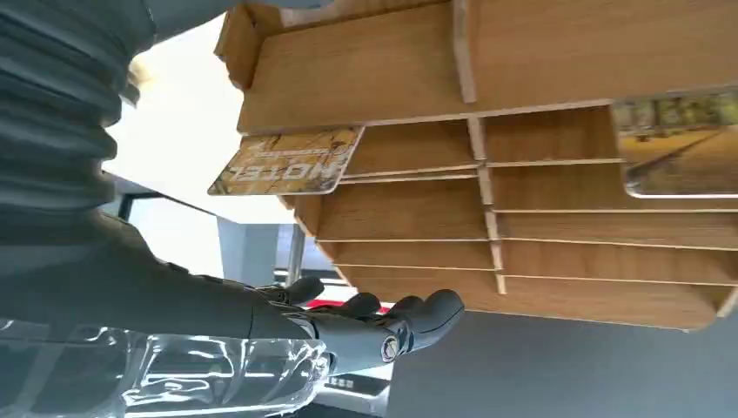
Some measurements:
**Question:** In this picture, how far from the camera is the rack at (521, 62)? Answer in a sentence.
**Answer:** The rack at (521, 62) has a depth from the camera of 12.7 cm.

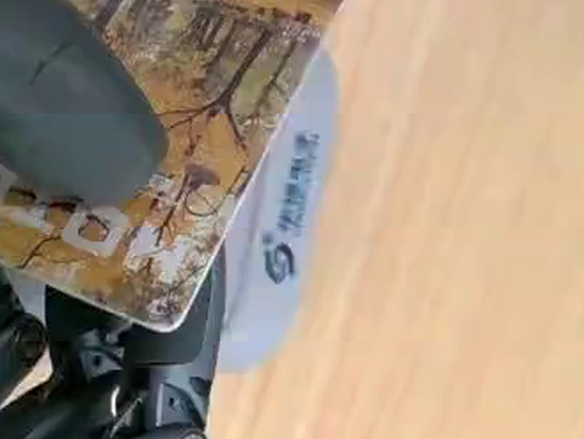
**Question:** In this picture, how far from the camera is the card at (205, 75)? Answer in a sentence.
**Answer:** The card at (205, 75) has a depth from the camera of 14.6 cm.

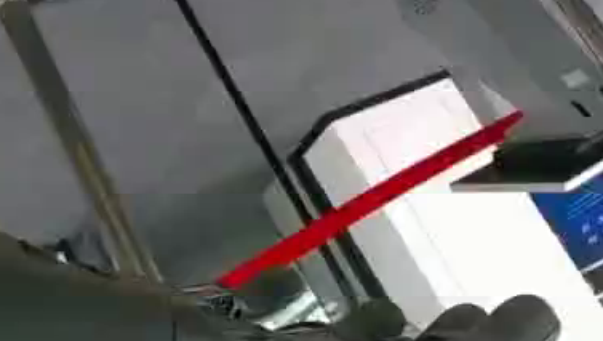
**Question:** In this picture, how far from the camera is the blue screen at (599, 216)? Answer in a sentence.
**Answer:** The blue screen at (599, 216) has a depth from the camera of 790.8 cm.

